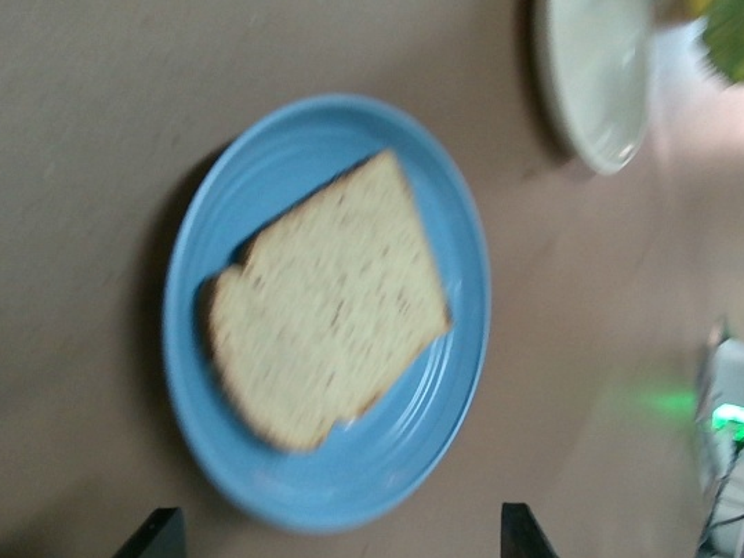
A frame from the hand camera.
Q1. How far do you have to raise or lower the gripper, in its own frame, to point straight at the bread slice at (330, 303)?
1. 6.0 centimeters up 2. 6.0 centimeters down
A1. 1

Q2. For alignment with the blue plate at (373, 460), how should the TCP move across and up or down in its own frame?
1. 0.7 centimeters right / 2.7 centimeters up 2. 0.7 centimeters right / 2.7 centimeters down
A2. 2

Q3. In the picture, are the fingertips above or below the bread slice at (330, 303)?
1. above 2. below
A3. 2

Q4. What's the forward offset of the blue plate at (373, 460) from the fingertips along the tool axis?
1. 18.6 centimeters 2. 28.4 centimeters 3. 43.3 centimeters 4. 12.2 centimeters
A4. 4

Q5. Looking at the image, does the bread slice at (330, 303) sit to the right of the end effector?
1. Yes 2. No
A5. 2

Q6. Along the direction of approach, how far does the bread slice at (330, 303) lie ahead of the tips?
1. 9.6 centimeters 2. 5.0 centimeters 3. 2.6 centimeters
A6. 1

